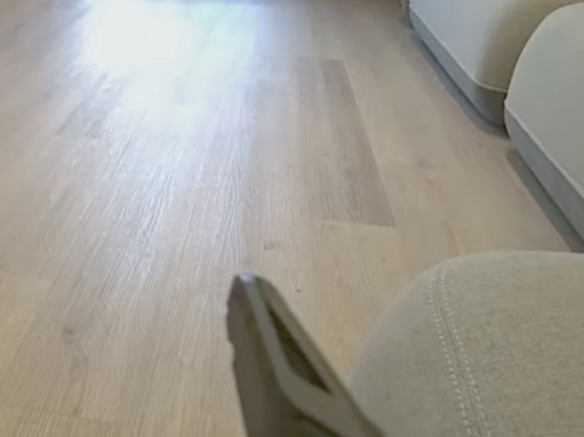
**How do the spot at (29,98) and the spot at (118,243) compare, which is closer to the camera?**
the spot at (118,243)

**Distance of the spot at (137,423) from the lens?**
80.5 centimeters

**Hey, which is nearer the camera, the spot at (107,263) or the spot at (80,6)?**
the spot at (107,263)

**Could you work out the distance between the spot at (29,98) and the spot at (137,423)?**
120.6 centimeters

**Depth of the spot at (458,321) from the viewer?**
47.1 centimeters

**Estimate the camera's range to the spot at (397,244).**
128.8 centimeters

